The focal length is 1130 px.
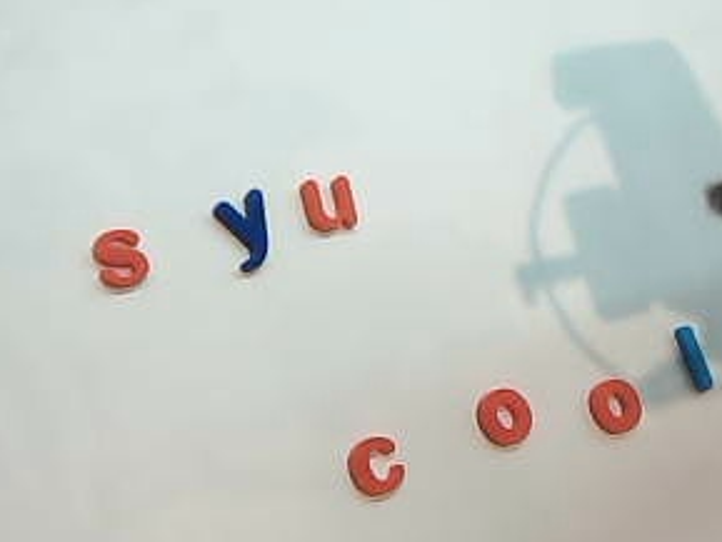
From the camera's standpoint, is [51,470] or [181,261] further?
[181,261]

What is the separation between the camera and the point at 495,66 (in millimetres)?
553

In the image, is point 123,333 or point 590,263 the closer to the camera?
point 123,333

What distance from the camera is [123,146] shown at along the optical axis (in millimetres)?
478

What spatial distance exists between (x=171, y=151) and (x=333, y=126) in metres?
0.08

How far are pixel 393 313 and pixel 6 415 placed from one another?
16.5 centimetres

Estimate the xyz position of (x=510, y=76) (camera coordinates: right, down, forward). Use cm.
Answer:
(7.4, -9.6, 55.5)

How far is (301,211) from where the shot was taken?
19.53 inches

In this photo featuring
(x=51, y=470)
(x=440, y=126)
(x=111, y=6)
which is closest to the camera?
(x=51, y=470)

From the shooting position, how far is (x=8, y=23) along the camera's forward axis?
477mm

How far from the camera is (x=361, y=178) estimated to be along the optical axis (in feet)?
1.68

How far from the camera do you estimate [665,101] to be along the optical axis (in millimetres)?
583

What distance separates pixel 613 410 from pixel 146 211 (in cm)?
22.8

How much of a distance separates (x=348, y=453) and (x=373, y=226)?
4.02 inches

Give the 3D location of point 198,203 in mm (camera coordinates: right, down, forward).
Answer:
(-69, -29, 482)

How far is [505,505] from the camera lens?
19.22 inches

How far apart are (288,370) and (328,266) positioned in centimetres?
5.1

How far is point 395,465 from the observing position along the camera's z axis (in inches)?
18.76

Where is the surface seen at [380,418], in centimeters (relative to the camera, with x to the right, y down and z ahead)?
(0.9, 6.2, 48.1)

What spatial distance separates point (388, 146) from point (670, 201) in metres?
0.15

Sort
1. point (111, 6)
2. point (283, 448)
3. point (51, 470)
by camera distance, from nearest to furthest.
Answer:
point (51, 470), point (283, 448), point (111, 6)

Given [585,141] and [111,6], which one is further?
[585,141]

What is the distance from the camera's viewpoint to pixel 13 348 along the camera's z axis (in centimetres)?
44.0
